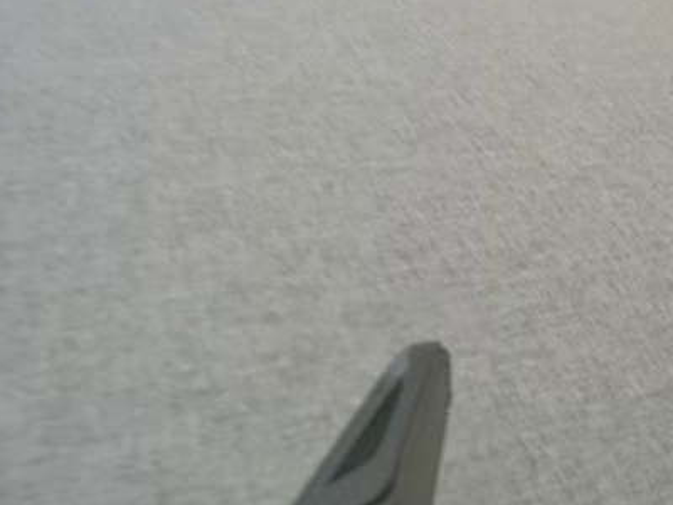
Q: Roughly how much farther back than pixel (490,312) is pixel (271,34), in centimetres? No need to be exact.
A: 10
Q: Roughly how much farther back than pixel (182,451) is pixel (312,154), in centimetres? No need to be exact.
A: 6
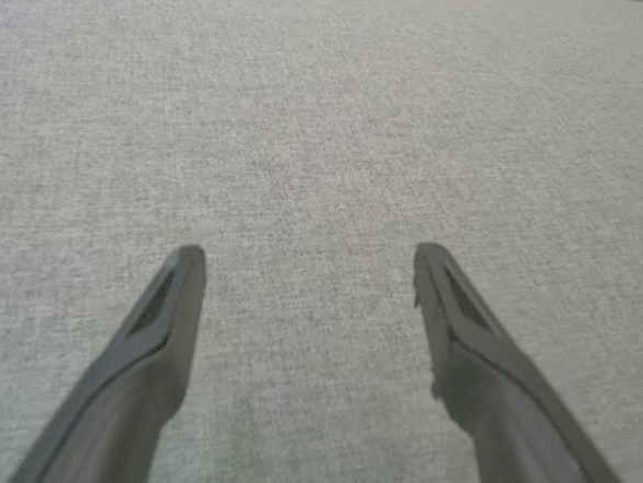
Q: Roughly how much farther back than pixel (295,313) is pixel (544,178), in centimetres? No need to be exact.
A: 5
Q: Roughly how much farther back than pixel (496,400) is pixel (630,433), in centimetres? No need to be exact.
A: 5
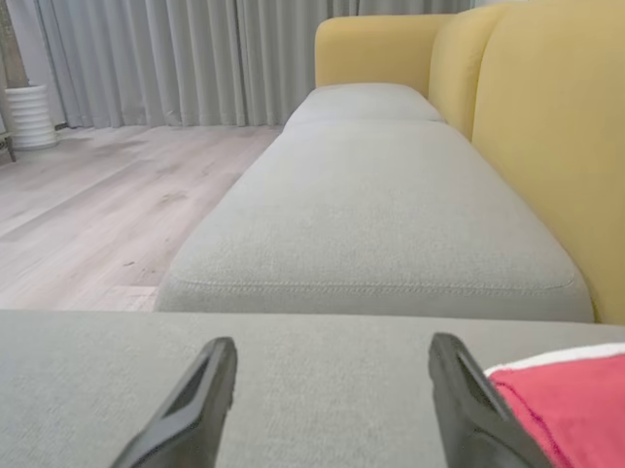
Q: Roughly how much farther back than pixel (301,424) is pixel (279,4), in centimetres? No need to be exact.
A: 321
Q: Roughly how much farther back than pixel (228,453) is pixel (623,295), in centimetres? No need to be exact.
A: 28
